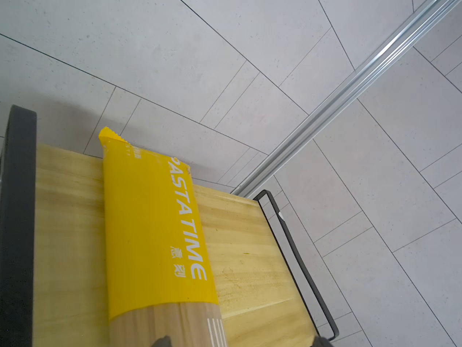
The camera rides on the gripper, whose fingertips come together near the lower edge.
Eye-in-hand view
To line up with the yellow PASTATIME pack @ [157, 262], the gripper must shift left.
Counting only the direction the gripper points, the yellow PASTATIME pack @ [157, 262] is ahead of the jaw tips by 0.061 m.
